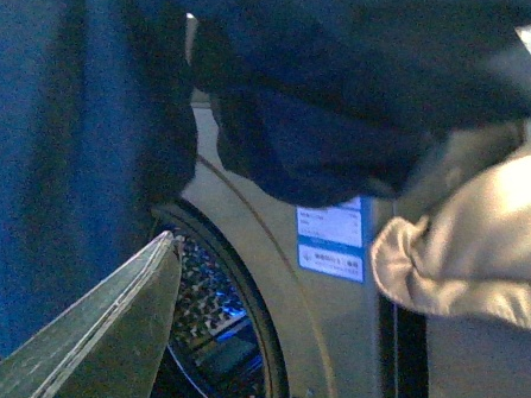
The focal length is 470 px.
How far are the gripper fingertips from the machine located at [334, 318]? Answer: Approximately 32.7 centimetres.
